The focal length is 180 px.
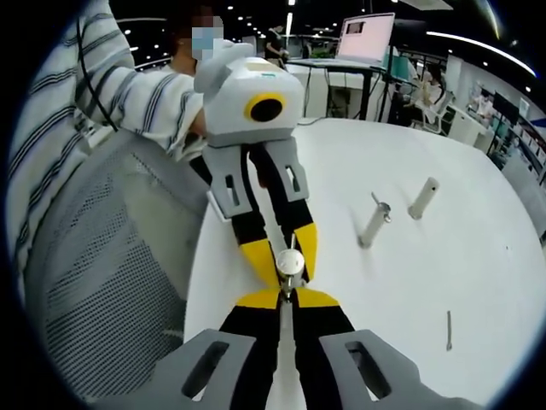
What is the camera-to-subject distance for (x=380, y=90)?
54.39 inches

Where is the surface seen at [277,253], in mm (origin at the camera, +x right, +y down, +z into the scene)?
(-4, 48, 194)

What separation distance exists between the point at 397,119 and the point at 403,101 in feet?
0.87

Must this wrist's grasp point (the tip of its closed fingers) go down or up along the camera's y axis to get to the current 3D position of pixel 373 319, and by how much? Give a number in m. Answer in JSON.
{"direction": "down", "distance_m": 0.046}

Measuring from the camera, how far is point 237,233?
12.7 cm

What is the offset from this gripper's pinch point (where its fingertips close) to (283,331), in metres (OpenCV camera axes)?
(-0.002, 0.050, 0.011)

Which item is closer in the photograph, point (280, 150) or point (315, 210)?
point (280, 150)

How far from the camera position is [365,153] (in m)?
0.33

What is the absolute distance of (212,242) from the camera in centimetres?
20.5

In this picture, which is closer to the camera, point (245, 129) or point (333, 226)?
point (245, 129)

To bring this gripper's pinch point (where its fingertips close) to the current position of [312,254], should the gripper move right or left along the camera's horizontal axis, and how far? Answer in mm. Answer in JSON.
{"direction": "right", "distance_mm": 21}

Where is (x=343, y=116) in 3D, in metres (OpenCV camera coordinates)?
(0.831, -1.238, 2.107)

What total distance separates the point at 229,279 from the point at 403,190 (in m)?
0.29

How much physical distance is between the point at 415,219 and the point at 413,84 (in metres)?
1.75

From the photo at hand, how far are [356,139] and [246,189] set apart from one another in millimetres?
333

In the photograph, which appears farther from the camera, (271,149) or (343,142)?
(343,142)

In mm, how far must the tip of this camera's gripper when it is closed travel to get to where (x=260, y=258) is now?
32

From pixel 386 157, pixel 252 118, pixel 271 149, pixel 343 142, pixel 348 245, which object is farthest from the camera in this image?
pixel 343 142

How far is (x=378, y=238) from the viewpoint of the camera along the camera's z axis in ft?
0.65

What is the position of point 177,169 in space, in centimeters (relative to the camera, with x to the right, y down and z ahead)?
(-14.7, -5.5, 22.0)

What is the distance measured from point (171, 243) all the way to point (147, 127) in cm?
14.6

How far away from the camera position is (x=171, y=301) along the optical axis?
16.7 cm

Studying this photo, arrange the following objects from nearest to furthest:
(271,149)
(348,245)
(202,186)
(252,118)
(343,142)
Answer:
(252,118)
(271,149)
(348,245)
(202,186)
(343,142)

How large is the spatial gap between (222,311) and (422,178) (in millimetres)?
396

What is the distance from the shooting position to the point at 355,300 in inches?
5.99

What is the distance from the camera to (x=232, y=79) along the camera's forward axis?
0.09 meters

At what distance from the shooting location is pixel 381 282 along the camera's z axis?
0.16 metres
